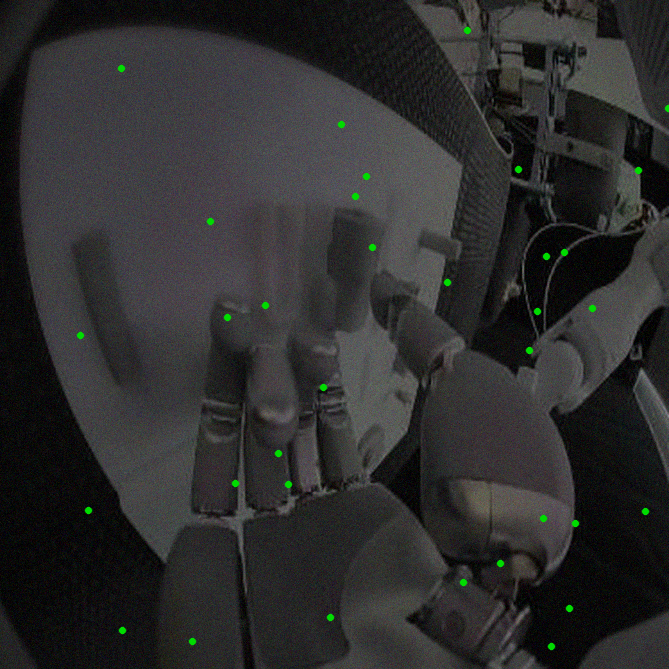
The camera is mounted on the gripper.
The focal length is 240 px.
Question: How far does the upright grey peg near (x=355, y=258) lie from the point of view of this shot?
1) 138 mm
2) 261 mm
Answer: 1

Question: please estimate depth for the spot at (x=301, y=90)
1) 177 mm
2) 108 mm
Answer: 2

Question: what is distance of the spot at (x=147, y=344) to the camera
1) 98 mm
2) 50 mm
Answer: 1

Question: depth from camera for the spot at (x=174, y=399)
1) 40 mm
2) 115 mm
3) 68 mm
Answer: 2

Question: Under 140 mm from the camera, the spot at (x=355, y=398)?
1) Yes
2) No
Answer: 2

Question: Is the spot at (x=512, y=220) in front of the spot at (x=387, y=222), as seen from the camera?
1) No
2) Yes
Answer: 1

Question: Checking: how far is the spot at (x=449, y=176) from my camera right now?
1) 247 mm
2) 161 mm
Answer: 1

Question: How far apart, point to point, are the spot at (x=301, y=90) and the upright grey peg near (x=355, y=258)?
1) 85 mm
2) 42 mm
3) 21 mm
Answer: 1

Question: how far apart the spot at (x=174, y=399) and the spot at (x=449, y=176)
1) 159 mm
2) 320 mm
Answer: 2

